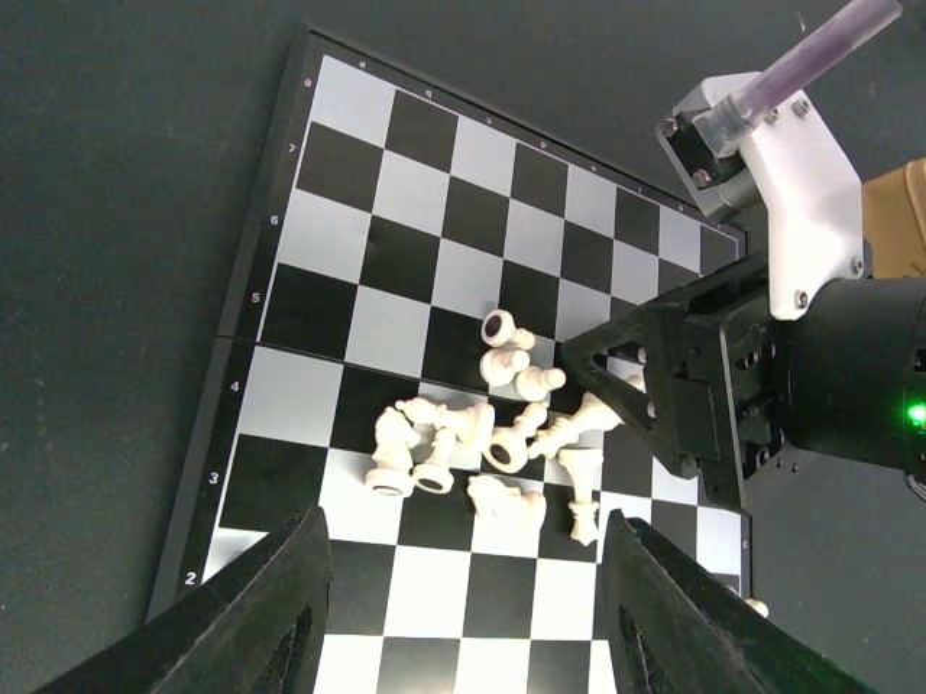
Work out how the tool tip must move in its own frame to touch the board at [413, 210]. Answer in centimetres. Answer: left: 2.5 cm, then up: 2.0 cm, then forward: 17.2 cm
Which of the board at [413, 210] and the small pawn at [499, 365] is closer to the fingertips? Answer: the small pawn
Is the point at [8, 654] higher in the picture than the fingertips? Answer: no
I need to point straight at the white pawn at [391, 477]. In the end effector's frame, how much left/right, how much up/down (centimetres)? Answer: left: 2.8 cm, then down: 5.5 cm
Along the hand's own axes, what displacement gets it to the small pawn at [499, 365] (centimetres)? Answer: right: 1.2 cm, then down: 3.6 cm, then forward: 13.8 cm
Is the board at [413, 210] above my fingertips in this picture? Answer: yes
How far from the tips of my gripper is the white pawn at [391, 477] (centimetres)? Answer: 10.8 cm
